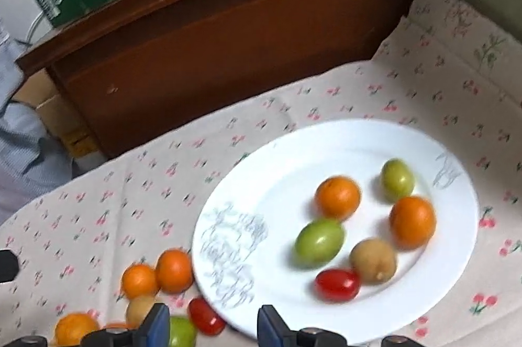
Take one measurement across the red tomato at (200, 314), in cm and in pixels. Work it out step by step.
Real size ≈ 2.9 cm
Endpoints: (189, 302), (219, 334)
Apparent size = √((219 - 189)² + (334 - 302)²) = 44 px
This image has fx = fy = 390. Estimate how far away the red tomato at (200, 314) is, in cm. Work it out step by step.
Distance = focal length · real size / apparent size = 390 · 2.9 / 44 = 25.7 cm
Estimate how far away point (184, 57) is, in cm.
41.6
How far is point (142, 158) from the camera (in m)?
0.43
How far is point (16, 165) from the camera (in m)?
0.64
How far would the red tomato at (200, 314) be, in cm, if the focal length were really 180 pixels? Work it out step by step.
Distance = focal length · real size / apparent size = 180 · 2.9 / 44 = 11.9 cm
